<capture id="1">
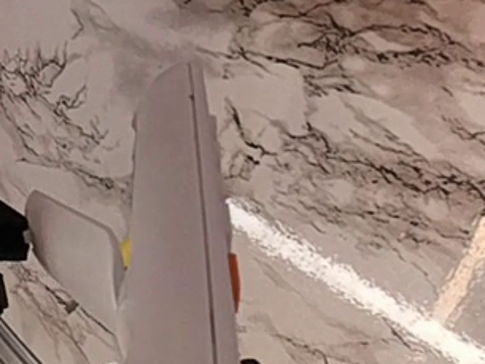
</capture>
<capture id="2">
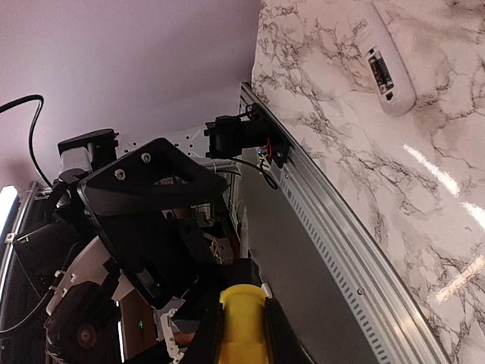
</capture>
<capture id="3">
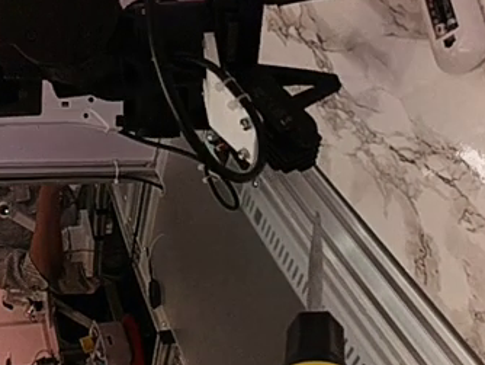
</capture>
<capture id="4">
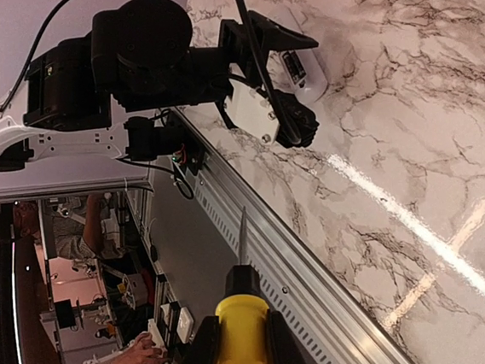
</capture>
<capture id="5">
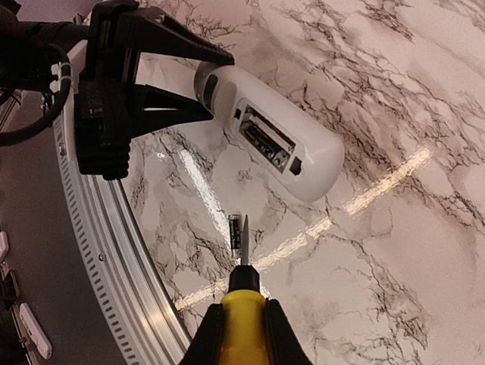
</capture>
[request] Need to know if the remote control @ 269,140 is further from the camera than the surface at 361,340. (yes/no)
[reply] No
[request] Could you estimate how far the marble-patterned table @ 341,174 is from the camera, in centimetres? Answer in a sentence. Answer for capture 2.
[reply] The depth at the marble-patterned table @ 341,174 is 36.7 cm.
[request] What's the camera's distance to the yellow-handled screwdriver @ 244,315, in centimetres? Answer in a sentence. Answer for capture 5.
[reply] Relative to the camera, the yellow-handled screwdriver @ 244,315 sits at a depth of 8.3 cm.
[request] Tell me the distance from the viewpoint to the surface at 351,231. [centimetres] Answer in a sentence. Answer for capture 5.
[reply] The surface at 351,231 appears at a camera distance of 21.3 cm.
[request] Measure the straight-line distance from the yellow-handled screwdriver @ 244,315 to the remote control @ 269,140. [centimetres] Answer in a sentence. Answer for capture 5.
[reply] The 3D distance between the yellow-handled screwdriver @ 244,315 and the remote control @ 269,140 comes to 10.2 cm.
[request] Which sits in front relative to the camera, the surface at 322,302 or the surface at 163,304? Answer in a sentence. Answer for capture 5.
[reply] The surface at 322,302 and the surface at 163,304 differ in depth, and the closer of them is the surface at 322,302.
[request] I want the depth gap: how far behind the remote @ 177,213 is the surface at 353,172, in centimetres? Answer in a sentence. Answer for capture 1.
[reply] The extra depth of the surface at 353,172 over the remote @ 177,213 is 12.6 cm.
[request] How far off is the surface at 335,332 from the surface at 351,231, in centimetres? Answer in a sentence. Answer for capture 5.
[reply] The estimated distance from the surface at 335,332 to the surface at 351,231 is 9.5 cm.
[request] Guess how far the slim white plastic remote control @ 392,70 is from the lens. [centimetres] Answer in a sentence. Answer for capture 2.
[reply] The slim white plastic remote control @ 392,70 has a depth from the camera of 22.2 cm.
